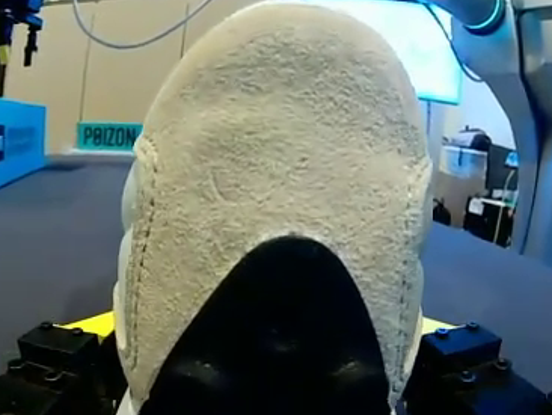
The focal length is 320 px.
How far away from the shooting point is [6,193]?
33.9 cm

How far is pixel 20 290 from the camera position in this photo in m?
0.145

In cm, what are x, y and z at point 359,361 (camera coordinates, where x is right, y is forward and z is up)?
(1.6, 5.3, -2.9)

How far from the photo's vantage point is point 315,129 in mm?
63

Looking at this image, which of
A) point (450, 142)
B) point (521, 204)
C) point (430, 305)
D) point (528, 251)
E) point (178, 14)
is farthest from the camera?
point (450, 142)

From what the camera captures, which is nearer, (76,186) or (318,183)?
(318,183)

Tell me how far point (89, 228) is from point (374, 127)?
29.3 centimetres

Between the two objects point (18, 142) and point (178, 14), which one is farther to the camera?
point (178, 14)

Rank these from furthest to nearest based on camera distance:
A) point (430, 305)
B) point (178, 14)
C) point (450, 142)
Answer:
point (450, 142), point (178, 14), point (430, 305)

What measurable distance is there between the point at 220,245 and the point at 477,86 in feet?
10.611

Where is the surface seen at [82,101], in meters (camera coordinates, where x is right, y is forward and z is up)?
(-1.485, 2.025, 0.797)

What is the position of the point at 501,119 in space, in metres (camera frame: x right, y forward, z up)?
(2.007, 2.228, 0.735)

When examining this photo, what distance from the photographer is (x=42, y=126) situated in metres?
0.540

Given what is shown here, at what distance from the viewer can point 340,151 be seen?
0.064m

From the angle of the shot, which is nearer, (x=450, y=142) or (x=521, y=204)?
(x=521, y=204)

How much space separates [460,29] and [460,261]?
0.559 m

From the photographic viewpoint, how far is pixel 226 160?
63 mm

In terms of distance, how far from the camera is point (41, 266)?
18.1 centimetres

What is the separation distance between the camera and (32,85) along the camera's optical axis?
189.8 cm

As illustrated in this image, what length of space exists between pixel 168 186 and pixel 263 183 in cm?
2.0

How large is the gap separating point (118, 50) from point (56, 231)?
2290 mm

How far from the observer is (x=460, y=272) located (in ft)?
0.815

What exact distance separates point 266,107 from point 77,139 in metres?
1.841
